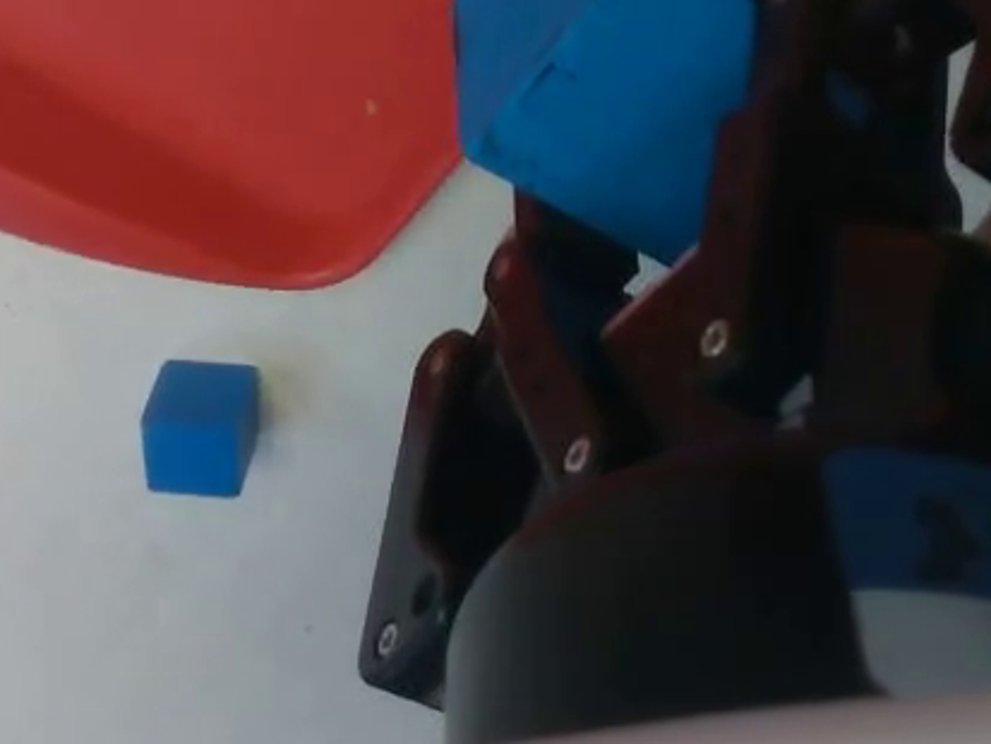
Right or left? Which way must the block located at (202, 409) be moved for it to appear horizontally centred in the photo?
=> Right.
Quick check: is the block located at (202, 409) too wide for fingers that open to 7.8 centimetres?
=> No.
